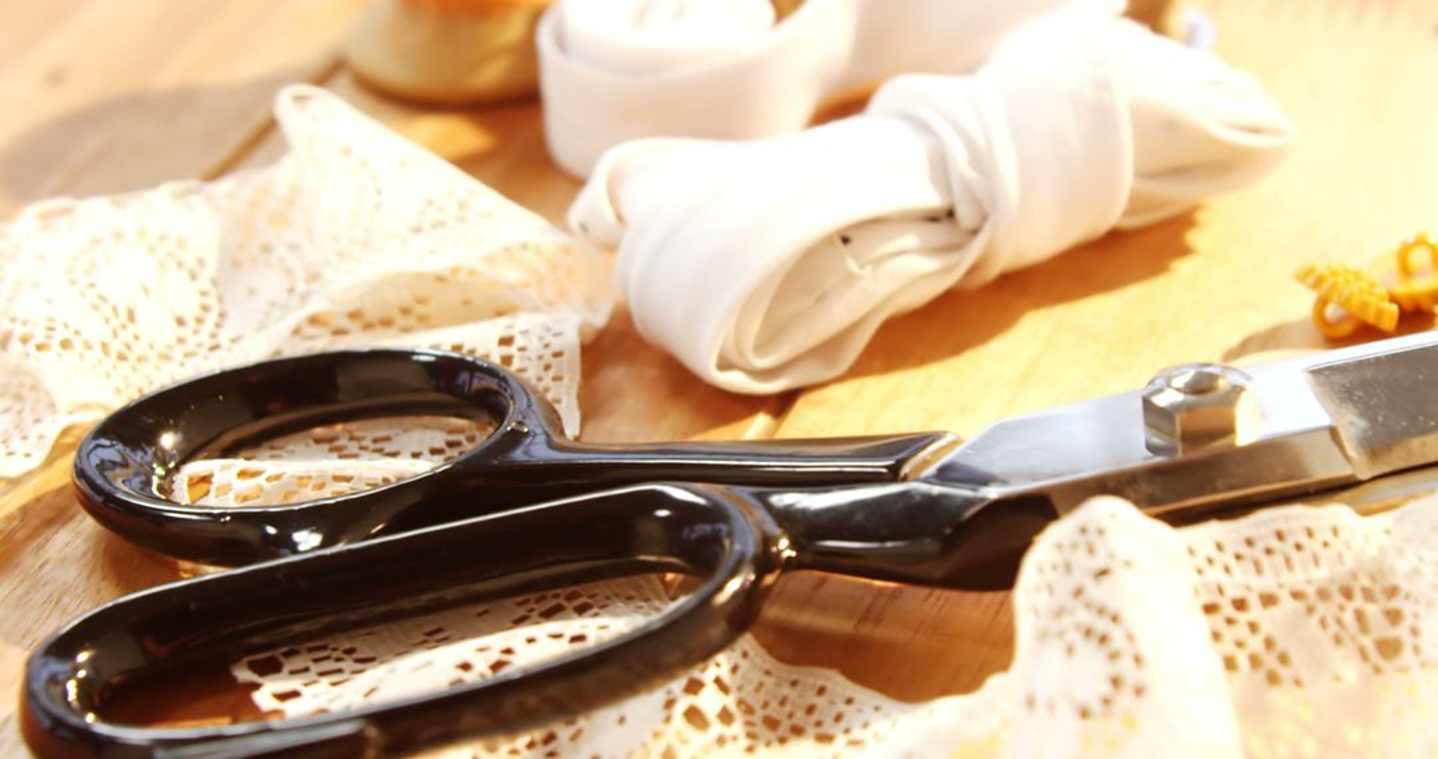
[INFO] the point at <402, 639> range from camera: 29.0 cm
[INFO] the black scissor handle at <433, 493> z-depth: 29.4 cm
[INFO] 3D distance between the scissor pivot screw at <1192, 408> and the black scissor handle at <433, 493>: 9.2 cm
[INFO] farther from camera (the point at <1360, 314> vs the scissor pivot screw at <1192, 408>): the point at <1360, 314>
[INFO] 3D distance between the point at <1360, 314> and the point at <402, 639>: 13.9 cm
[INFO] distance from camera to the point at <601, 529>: 27.7 cm
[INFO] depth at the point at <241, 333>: 35.9 cm
